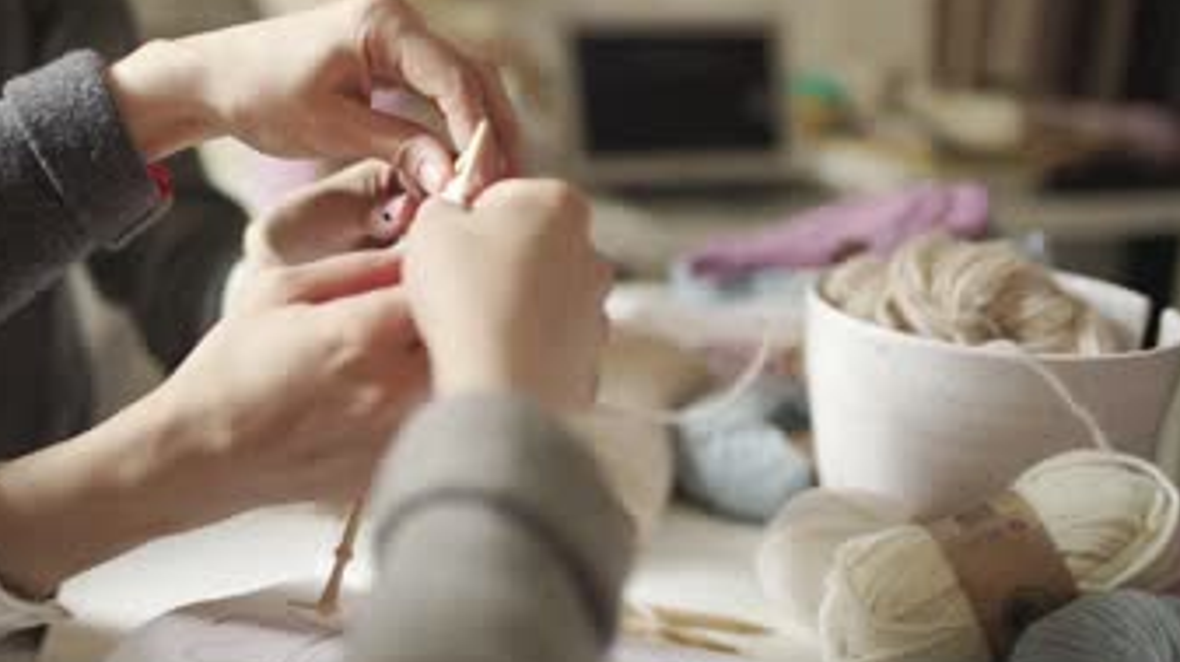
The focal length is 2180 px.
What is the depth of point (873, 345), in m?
0.957
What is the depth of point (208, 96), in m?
1.004
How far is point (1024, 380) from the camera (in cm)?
93.0
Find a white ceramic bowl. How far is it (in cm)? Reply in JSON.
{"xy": [975, 401], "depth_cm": 94.4}
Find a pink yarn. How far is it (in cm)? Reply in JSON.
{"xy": [849, 229], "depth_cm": 123.3}
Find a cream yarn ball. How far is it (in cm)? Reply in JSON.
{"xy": [922, 593], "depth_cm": 86.1}
